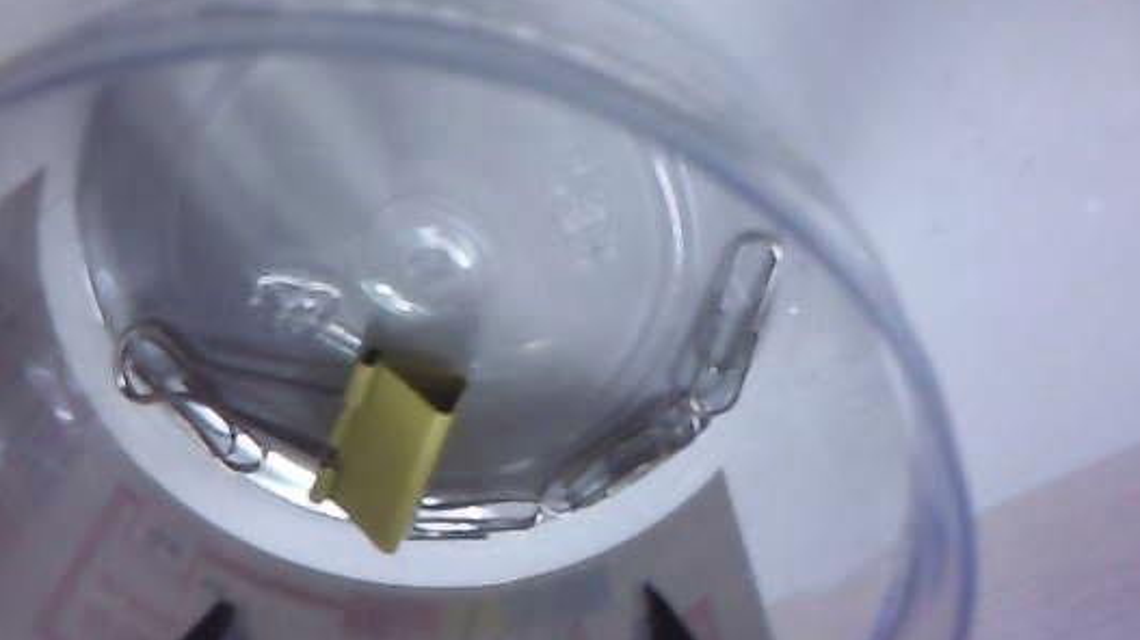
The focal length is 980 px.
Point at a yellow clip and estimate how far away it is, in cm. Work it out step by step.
Location: (390, 433)
Edges: (332, 433), (433, 468)
Size in pixels = √((433 − 332)² + (468 − 433)²) = 107 px
Actual size ≈ 1.6 cm
Depth = focal length × actual size / size in pixels = 980 × 1.6 / 107 = 14.7 cm
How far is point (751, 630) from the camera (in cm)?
17.4
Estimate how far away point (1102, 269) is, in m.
0.139
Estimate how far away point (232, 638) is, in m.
0.091
